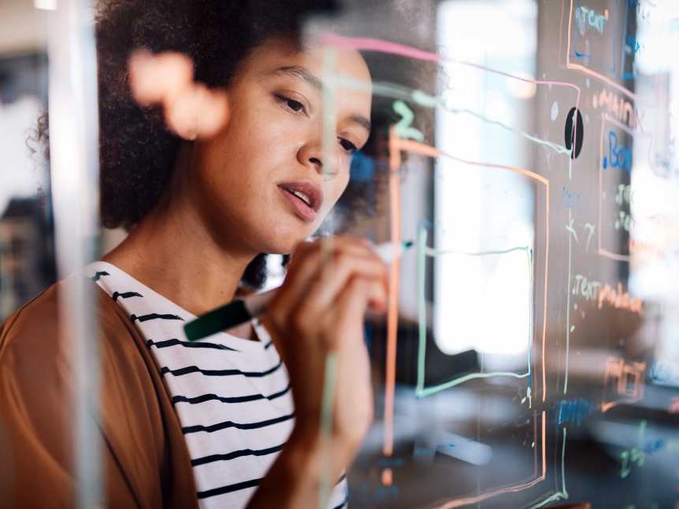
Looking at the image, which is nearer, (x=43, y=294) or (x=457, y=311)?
(x=43, y=294)

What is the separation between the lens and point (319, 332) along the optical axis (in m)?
0.46

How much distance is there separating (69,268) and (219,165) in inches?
5.7

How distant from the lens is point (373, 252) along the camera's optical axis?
0.51m

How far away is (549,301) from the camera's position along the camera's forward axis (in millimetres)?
743

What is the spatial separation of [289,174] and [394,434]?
27 centimetres

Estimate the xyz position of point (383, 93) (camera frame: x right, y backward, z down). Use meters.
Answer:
(0.04, -0.52, -0.15)

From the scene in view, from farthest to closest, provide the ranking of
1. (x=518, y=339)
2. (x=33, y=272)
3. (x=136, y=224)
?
(x=518, y=339) → (x=136, y=224) → (x=33, y=272)

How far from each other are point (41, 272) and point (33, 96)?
0.12 m

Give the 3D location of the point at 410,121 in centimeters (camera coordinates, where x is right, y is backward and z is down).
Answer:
(7, -54, -13)

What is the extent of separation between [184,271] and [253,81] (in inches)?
6.8

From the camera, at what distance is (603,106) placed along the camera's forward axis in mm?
855

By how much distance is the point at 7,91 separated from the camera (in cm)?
35

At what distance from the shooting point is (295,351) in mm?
465

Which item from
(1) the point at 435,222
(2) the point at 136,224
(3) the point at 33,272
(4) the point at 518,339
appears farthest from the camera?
(4) the point at 518,339

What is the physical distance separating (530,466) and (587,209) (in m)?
0.38

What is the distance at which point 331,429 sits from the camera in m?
0.47

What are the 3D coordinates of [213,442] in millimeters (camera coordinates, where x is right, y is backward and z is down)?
(-109, -458, 161)

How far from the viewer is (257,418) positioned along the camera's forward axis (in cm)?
50

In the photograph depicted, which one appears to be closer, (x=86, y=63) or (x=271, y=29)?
(x=86, y=63)

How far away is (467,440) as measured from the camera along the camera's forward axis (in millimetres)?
613

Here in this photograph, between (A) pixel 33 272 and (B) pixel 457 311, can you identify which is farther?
(B) pixel 457 311

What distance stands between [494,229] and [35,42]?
488mm
